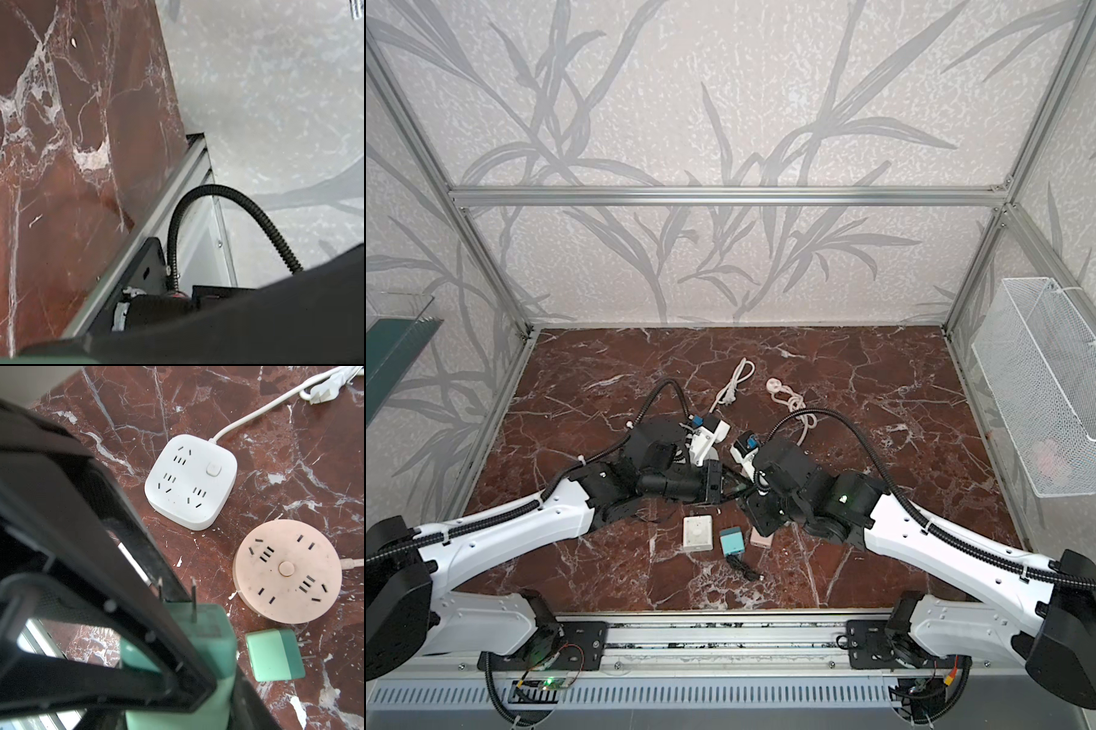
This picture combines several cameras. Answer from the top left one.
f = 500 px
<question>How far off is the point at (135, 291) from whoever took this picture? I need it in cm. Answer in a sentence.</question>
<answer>The photo places the point at (135, 291) at a depth of 46.0 cm.</answer>
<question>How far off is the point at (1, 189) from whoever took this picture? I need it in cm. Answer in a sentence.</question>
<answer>The photo places the point at (1, 189) at a depth of 31.8 cm.</answer>
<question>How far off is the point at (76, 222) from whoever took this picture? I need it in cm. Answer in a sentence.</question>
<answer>The photo places the point at (76, 222) at a depth of 40.3 cm.</answer>
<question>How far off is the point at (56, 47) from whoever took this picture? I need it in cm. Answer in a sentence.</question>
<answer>The photo places the point at (56, 47) at a depth of 39.1 cm.</answer>
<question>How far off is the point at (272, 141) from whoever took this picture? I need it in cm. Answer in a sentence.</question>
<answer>The photo places the point at (272, 141) at a depth of 68.4 cm.</answer>
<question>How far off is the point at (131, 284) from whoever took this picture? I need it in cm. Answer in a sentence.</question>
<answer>The photo places the point at (131, 284) at a depth of 46.1 cm.</answer>
